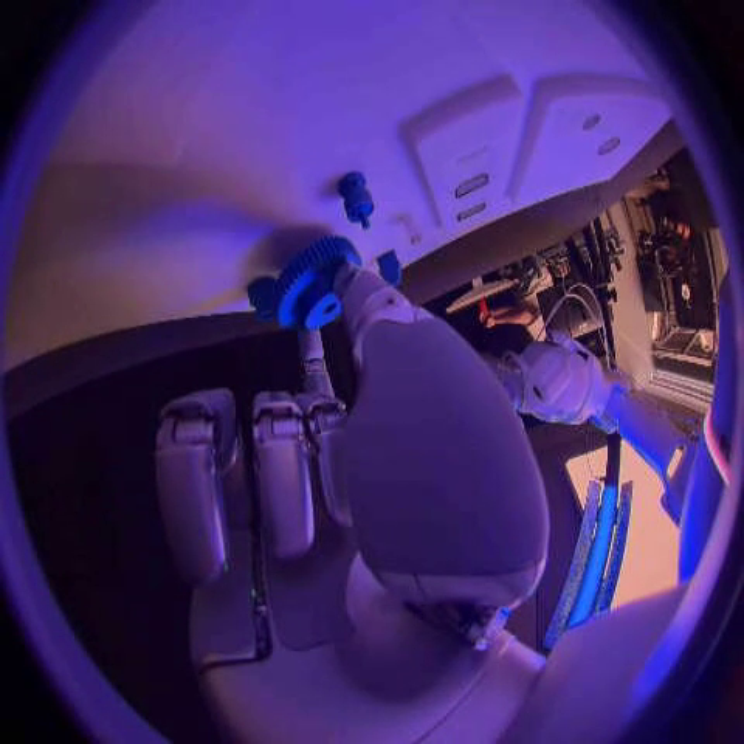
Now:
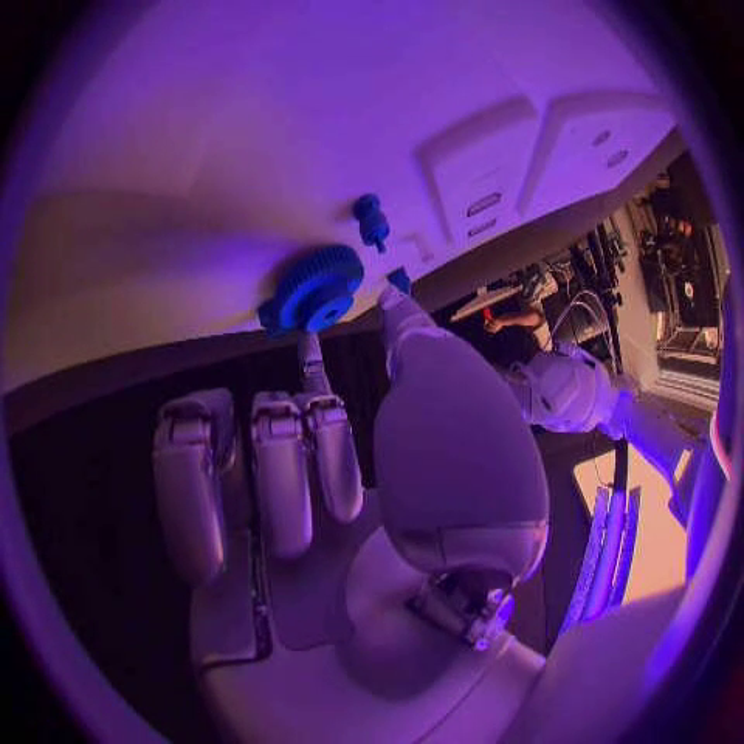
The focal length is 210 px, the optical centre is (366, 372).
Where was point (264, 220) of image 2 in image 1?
[251, 197]
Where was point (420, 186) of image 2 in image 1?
[406, 165]
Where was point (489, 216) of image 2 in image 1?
[478, 199]
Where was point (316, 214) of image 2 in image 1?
[302, 191]
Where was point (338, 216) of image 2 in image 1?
[323, 194]
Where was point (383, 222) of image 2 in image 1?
[368, 199]
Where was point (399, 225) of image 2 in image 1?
[386, 205]
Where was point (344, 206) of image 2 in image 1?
[329, 184]
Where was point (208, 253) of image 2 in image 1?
[197, 229]
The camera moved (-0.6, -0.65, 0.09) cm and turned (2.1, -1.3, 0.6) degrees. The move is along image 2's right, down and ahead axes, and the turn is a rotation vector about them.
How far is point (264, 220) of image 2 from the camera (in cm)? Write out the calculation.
Match in image 1: (251, 197)
Lens distortion: too large to triangulate
Depth ≈ 7.1 cm
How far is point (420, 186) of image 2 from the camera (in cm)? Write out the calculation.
Match in image 1: (406, 165)
Lens distortion: too large to triangulate
Depth ≈ 8.6 cm
